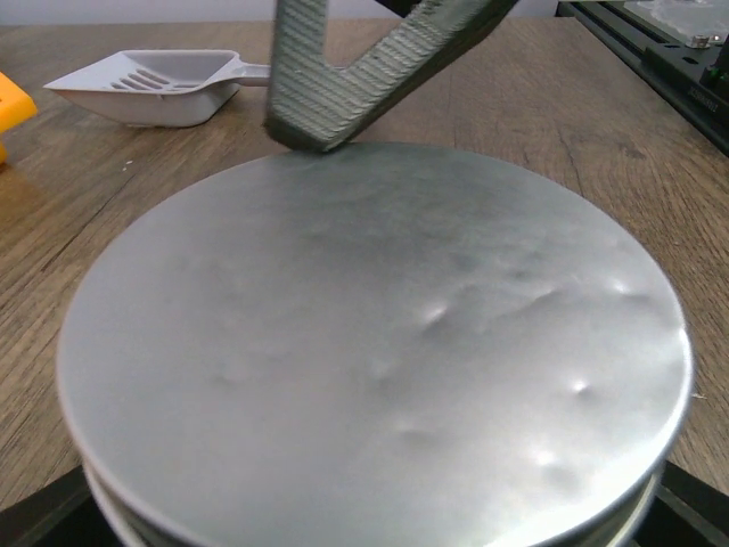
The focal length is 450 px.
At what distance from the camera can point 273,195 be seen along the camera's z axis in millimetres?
80

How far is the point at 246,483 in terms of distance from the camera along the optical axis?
44mm

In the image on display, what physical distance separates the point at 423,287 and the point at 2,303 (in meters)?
0.170

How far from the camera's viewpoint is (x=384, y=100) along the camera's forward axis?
3.51 inches

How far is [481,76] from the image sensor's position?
326mm

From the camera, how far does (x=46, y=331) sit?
148 millimetres

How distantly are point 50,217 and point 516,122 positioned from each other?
0.248m

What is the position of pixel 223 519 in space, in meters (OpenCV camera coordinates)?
(-0.014, 0.023, 0.041)

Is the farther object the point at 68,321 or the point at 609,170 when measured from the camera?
the point at 609,170

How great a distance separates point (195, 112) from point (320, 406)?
267 mm

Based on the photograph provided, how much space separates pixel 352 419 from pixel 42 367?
0.133 metres

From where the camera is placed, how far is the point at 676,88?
0.284 m

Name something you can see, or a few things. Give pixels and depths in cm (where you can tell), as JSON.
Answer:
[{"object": "scoop", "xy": [160, 86]}, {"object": "orange bin", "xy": [11, 103]}, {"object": "lid", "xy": [376, 353], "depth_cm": 5.5}]

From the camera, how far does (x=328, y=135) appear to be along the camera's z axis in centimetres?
8.7

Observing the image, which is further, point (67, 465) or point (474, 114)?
point (474, 114)

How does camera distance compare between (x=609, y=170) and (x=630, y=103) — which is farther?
(x=630, y=103)

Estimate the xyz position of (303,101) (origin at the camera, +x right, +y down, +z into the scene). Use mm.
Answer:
(-13, -34, 86)

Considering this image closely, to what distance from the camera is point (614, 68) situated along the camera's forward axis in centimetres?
33.1
